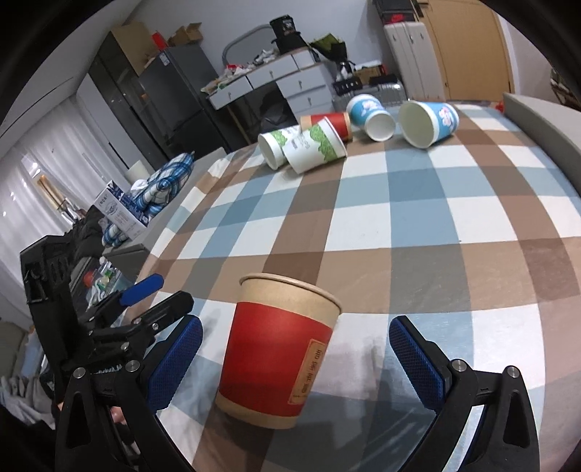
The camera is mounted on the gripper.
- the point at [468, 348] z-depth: 10.6 cm.
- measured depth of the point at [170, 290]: 28.3 cm.
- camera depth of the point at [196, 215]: 41.3 cm.
